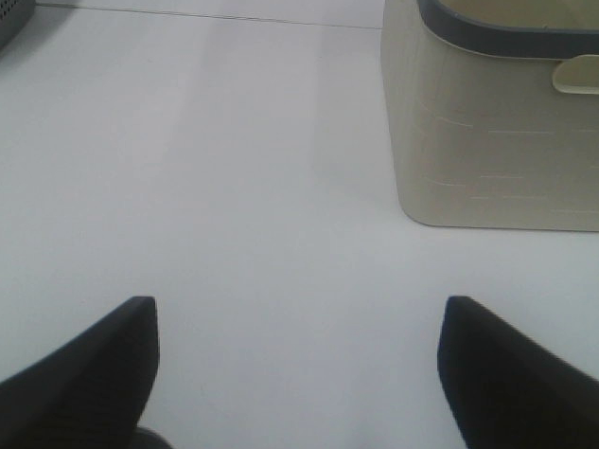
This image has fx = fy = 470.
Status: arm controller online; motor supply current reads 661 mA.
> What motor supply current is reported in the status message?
661 mA
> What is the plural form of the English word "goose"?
Geese
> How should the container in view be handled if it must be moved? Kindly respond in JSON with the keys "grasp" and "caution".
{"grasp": "Hold the container securely by its upper rim or side wall.", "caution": "Keep it upright and move it slowly, as its contents are not fully visible."}
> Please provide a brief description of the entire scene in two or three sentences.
A beige container with rounded corners and a dark band around its rim stands on a plain, pale surface at the upper right. Two dark gripper fingers reach in from the bottom corners, and part of a dark object is visible at the upper left. The middle of the surface is empty.
> Estimate how far from the lens the spot at <252, 346> is.
369 millimeters
